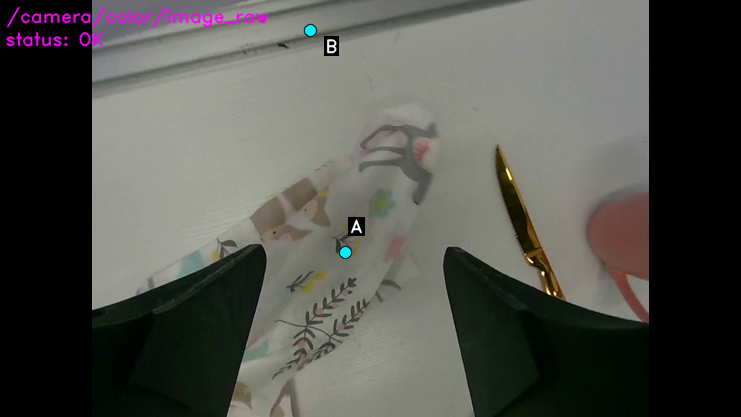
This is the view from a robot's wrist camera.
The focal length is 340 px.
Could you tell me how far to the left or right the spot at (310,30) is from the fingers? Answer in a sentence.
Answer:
It's 1.9 in to the left.
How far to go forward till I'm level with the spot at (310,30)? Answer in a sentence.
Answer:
That'd be 9.8 in.
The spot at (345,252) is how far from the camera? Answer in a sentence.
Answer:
That's 12.1 in.
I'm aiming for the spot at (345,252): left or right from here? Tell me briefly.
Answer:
Left, judging by the image.
